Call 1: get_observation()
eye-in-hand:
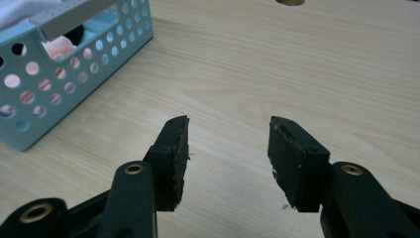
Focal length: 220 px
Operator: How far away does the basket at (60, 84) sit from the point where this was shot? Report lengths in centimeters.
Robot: 17.3
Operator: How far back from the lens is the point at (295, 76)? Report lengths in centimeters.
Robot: 23.1
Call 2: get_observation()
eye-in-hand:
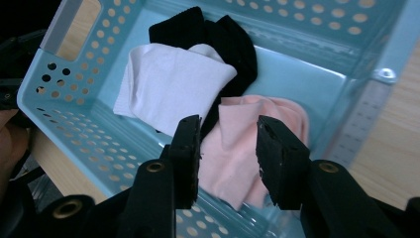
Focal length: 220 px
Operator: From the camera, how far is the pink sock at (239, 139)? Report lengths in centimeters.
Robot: 18.9
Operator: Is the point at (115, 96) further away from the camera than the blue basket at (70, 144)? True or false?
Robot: true
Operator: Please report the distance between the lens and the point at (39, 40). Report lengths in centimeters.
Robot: 29.6
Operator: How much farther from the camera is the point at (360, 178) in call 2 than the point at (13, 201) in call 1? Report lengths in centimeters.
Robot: 2.4
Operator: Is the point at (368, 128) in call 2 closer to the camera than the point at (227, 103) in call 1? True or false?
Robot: true
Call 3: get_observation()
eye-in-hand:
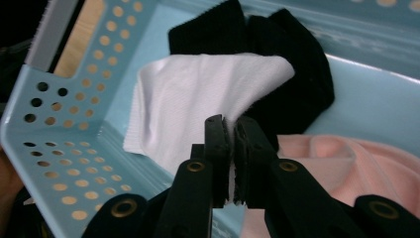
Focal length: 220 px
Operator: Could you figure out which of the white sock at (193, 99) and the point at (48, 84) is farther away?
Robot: point at (48, 84)
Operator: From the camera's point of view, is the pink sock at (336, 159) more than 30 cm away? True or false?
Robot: false
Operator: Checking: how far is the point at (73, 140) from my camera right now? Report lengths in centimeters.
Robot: 21.6
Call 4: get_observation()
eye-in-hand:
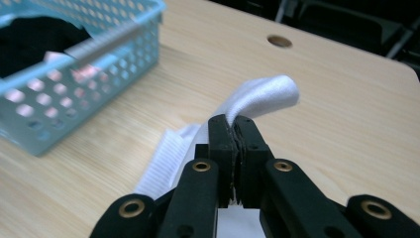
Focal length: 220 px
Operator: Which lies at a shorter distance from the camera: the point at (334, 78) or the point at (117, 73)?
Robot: point at (117, 73)
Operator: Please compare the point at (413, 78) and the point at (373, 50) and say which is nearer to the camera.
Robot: point at (413, 78)
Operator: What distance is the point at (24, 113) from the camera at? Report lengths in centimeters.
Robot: 16.1
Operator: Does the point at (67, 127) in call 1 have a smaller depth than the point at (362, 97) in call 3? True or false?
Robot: false
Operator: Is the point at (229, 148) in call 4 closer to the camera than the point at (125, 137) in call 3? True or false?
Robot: true
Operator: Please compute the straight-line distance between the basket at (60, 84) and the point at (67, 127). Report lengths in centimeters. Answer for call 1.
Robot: 3.8
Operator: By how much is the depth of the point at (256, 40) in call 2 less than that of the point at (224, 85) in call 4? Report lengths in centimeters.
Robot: 7.9
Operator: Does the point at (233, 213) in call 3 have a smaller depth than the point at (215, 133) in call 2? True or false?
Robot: true
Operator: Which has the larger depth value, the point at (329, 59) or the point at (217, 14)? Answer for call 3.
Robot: point at (217, 14)
